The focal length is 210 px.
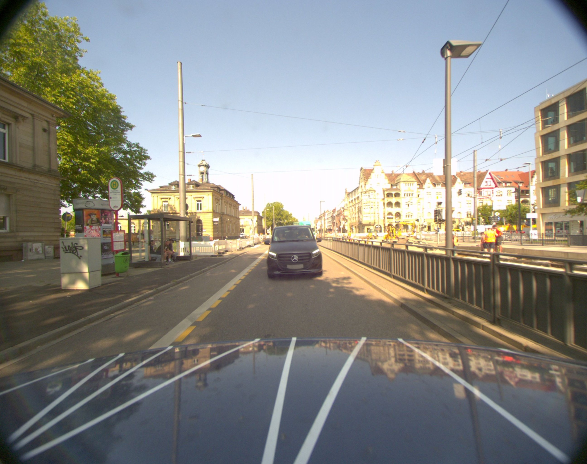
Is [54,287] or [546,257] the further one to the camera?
[546,257]

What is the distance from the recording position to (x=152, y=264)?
1006 cm

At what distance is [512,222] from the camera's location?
64810 millimetres

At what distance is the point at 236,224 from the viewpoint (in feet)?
182

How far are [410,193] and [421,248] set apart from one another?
52.9 meters

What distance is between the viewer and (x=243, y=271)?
372 inches

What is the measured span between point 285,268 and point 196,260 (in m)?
8.77

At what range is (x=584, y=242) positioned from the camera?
1311 centimetres

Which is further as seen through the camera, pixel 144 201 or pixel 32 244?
pixel 144 201

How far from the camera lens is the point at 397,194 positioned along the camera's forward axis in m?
70.0

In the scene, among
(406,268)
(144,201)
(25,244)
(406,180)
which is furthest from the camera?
(406,180)

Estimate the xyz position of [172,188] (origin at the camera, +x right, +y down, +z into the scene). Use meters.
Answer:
(-24.65, -9.33, 41.69)

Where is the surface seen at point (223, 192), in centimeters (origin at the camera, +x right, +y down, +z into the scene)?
(-1630, -964, 4732)

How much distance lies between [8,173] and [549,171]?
54245 millimetres

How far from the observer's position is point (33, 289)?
6.47 m

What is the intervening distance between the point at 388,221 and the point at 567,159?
4142 centimetres

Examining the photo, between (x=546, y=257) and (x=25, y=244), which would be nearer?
(x=546, y=257)

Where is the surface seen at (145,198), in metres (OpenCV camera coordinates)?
(-17.90, -4.32, 24.74)

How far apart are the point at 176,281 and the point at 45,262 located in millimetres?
11316

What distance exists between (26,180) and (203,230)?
29.4 meters

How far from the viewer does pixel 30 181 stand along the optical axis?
12.1 meters

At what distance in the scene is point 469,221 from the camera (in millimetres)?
70482

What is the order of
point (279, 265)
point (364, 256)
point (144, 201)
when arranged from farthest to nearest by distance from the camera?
point (144, 201)
point (364, 256)
point (279, 265)
